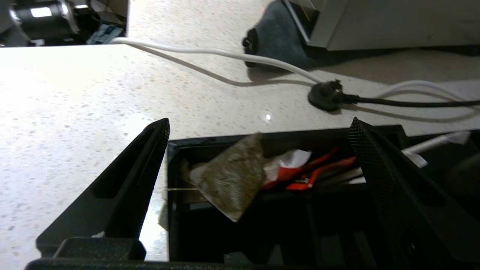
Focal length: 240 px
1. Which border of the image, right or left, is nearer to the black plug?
right
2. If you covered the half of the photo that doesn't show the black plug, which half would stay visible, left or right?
right
